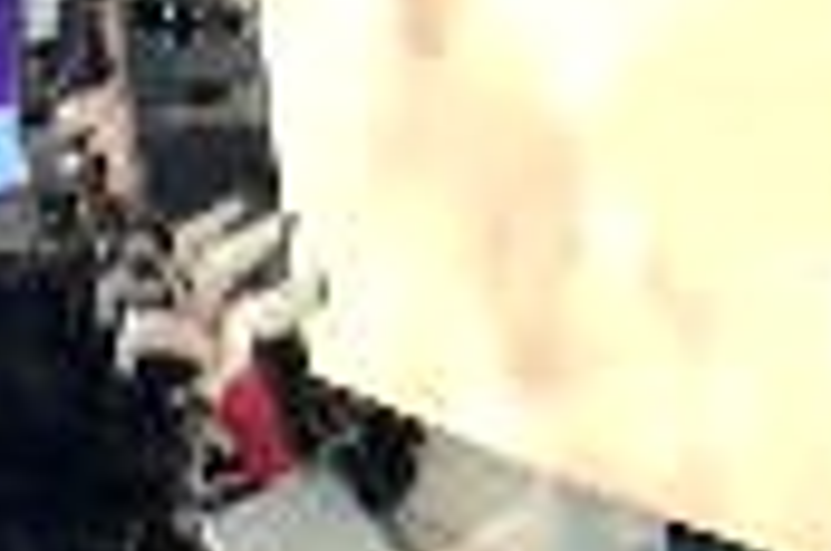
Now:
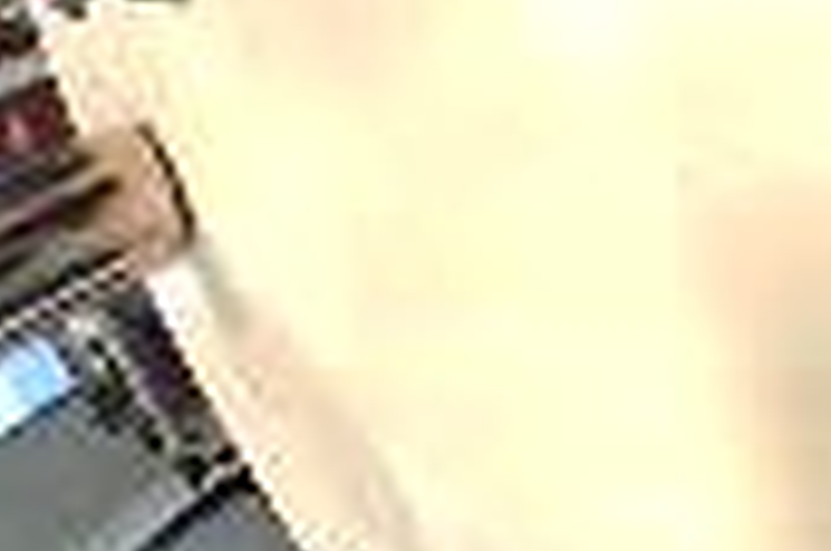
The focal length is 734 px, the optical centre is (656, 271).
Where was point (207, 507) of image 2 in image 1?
hidden
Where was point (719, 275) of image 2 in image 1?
out of view
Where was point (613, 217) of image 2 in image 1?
out of view
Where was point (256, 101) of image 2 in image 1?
out of view
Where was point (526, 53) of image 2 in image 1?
out of view
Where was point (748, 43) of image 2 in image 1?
out of view
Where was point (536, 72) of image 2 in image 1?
out of view
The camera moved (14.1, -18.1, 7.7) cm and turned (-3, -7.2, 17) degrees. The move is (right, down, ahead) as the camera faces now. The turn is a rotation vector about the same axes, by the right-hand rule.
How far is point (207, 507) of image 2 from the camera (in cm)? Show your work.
Same point in image 1: hidden, so can't triangulate
Estimated depth ≈ 170.6 cm
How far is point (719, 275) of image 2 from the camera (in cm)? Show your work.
Same point in image 1: out of view, so can't triangulate
Estimated depth ≈ 15.7 cm
